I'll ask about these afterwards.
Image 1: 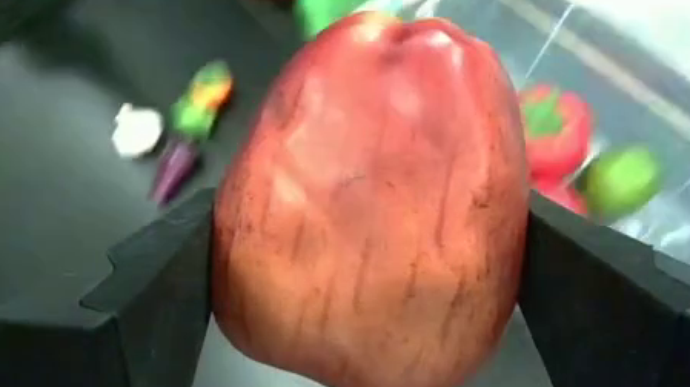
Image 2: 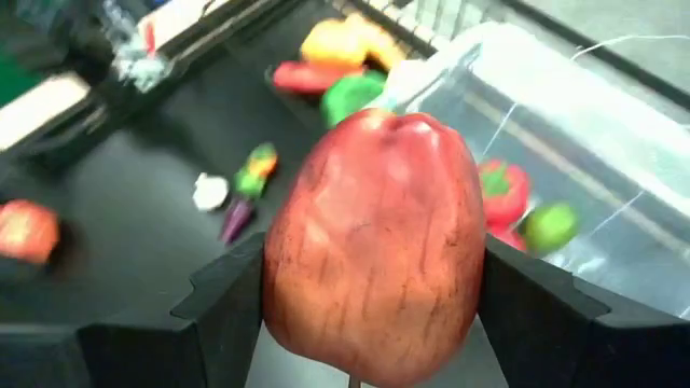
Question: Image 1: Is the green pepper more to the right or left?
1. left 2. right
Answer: 2

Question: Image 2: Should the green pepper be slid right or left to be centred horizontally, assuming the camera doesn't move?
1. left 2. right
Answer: 1

